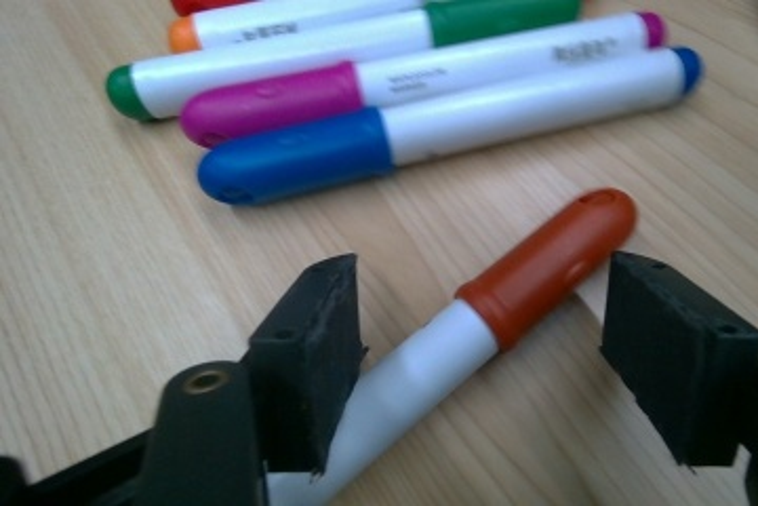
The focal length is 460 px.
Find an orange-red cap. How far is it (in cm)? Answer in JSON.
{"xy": [533, 277], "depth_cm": 10.2}
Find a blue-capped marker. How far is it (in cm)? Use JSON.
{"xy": [293, 161], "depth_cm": 10.9}
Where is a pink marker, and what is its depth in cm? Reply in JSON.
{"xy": [234, 110], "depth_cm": 11.4}
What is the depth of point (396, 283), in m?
0.113
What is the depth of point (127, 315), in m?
0.109
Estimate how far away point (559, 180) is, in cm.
12.4
